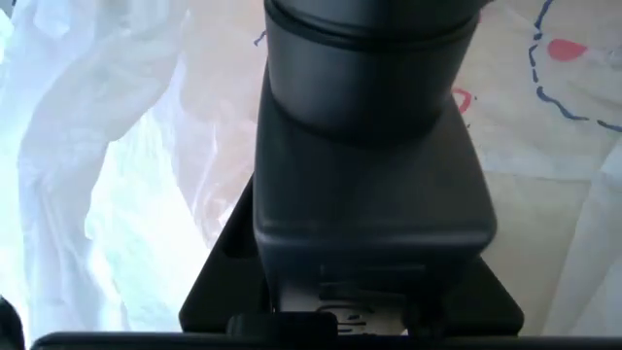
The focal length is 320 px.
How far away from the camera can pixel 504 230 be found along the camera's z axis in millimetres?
122

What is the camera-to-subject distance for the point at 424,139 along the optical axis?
0.213 feet

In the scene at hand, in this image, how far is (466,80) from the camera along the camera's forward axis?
0.146m

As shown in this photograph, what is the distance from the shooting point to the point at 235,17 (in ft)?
0.651
